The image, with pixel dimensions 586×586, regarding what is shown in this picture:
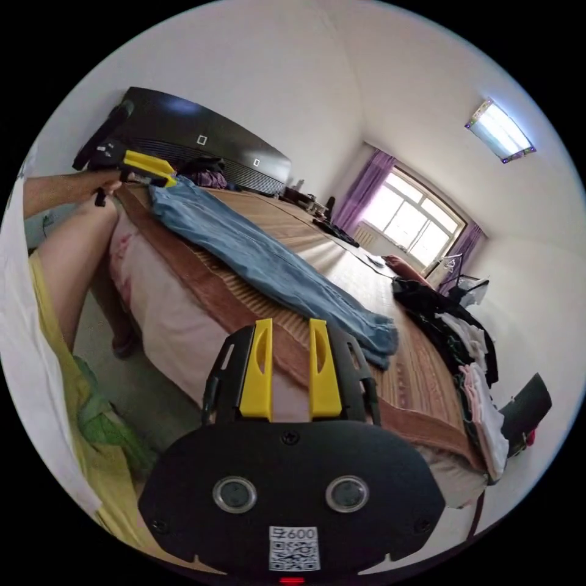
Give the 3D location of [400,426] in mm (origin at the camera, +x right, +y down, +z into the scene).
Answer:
(206, 234, 233)

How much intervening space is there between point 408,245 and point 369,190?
6.410ft

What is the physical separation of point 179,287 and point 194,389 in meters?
0.184

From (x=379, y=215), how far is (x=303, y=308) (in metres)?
5.328

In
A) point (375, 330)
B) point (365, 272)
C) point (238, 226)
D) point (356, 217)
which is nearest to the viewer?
point (375, 330)

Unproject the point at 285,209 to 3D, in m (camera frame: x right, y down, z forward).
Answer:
(-0.044, -0.893, 1.545)

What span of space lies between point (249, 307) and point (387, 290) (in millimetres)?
893

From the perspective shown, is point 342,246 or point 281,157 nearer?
point 342,246

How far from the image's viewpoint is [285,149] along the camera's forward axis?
196.9 cm

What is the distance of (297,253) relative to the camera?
692mm

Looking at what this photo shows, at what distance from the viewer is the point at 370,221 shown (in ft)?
14.535

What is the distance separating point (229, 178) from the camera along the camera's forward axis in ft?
4.985

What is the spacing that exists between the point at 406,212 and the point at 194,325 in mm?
5750

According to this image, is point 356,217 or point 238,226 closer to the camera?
point 238,226

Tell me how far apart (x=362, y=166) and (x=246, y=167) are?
405.9 cm

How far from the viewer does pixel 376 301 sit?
0.708 m

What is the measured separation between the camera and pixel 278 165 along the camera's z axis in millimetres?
2033

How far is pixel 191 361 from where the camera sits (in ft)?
0.810

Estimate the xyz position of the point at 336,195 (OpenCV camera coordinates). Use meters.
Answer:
(1.342, -3.041, 4.326)

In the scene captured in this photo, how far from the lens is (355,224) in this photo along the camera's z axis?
14.331 feet

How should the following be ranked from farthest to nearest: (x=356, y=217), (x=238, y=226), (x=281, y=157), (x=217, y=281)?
(x=356, y=217) > (x=281, y=157) > (x=238, y=226) > (x=217, y=281)

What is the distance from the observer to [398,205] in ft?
13.058
